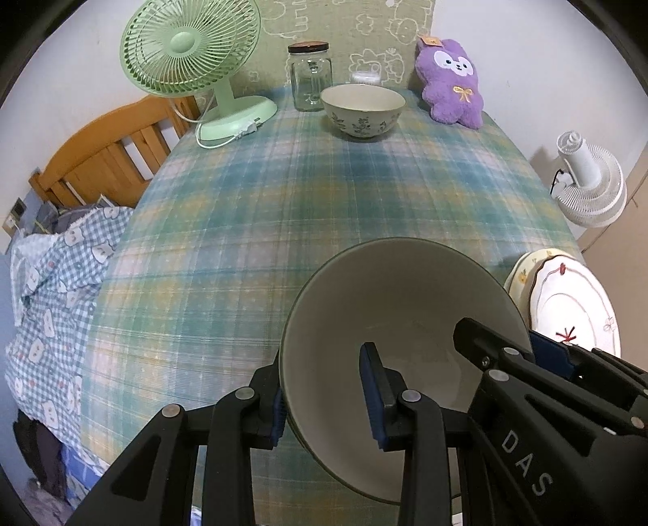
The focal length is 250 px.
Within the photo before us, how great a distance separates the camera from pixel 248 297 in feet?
0.735

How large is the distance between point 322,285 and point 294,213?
180 millimetres

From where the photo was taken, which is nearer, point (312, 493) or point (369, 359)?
point (369, 359)

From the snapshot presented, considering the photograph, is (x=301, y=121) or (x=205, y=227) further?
(x=301, y=121)

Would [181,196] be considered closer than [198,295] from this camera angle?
No

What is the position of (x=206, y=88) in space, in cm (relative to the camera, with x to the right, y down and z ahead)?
(-19.0, -30.8, 27.0)

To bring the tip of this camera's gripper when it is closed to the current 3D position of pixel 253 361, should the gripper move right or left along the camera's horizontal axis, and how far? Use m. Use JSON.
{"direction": "left", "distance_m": 0.061}

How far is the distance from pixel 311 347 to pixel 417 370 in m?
0.078

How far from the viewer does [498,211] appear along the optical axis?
263 mm

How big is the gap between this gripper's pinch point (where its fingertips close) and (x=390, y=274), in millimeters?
51

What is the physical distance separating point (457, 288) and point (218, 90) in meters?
0.491

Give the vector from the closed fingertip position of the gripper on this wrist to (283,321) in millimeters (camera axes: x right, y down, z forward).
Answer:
(-37, -1, 82)

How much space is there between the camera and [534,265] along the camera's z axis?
0.177 meters

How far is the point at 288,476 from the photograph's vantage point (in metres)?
0.151

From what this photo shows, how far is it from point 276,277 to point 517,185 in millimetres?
390

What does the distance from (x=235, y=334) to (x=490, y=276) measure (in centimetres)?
20.0

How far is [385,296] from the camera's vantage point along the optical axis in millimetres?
131

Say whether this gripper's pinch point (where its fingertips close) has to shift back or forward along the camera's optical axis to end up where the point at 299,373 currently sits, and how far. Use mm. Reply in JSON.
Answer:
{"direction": "back", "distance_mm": 38}

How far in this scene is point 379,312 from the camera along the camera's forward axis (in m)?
0.133

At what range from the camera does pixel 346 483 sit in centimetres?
6.5

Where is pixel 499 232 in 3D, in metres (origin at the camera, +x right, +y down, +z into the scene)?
(0.212, -0.061, 0.247)

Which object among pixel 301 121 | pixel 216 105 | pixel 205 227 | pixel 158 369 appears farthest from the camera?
pixel 216 105

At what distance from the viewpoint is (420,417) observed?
6.1 cm

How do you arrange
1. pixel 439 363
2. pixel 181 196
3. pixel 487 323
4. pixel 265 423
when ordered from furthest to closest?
pixel 181 196 → pixel 439 363 → pixel 487 323 → pixel 265 423

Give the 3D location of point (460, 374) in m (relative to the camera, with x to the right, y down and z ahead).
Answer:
(0.081, 0.056, 0.127)

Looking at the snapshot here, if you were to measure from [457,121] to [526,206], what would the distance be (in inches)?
9.58

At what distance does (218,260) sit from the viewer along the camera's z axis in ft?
0.801
